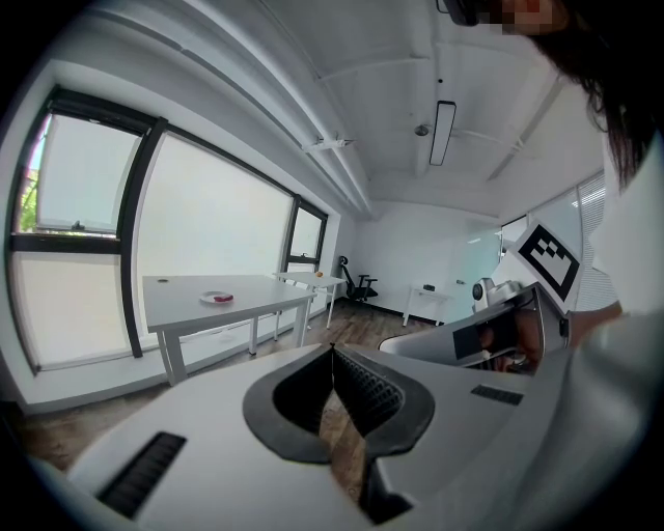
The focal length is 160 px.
Question: Tell me how far it is between the surface at 272,247 and the surface at 432,228. I need it in meters. Use a full sentence.
Answer: Measured in 3D, the distance from the surface at 272,247 to the surface at 432,228 is 2.60 m.

Question: Where in the image can you see a white table? Write "NOT_FOUND" for anything that's not in the picture.
Answer: 266,291

Question: Depth estimate for the surface at 352,322, please. I need it in meters. Tell me briefly.
Answer: The camera depth at the surface at 352,322 is 2.33 m.

Question: Can you tell me whether the white plate or the surface at 269,274 is closer to the camera? Use a full sentence. Write "NOT_FOUND" for anything that's not in the picture.
Answer: Looking at the white plate and the surface at 269,274, the camera sits closer to the white plate.

